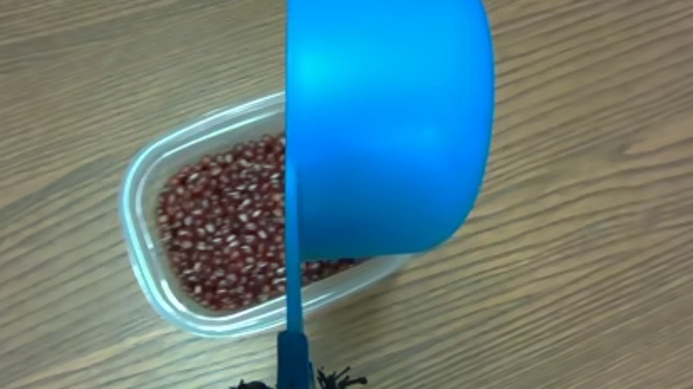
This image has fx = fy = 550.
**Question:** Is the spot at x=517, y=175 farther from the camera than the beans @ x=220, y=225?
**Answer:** Yes.

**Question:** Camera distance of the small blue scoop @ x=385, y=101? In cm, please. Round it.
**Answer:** 10 centimetres.

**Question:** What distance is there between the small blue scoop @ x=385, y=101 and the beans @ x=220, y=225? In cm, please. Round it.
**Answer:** 22 centimetres.

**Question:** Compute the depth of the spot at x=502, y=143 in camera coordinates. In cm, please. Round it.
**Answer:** 39 centimetres.

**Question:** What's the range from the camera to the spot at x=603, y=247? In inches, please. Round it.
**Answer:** 15 inches.

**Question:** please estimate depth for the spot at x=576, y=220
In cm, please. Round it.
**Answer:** 38 centimetres.

